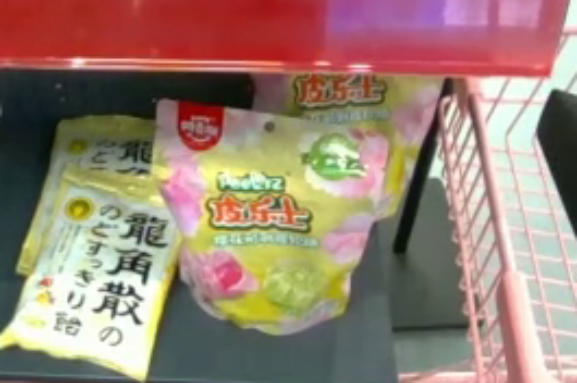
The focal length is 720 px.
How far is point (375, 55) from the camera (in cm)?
28.1
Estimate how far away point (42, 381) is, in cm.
59.4
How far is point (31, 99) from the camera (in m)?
0.754
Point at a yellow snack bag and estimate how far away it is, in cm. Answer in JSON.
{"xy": [92, 299], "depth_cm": 61.6}
